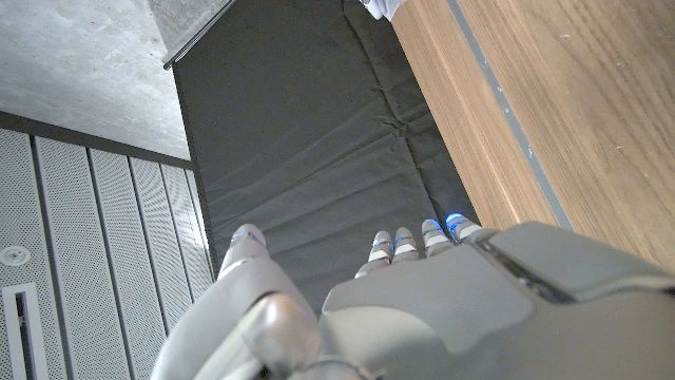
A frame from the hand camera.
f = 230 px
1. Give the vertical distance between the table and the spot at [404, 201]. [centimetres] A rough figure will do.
12 cm
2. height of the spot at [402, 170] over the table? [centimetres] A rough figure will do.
10 cm
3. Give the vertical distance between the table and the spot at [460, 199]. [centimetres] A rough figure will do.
0 cm
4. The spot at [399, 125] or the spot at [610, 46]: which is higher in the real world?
The spot at [399, 125]
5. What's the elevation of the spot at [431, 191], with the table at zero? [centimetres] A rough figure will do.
5 cm
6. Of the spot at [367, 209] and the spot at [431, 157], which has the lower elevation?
The spot at [431, 157]
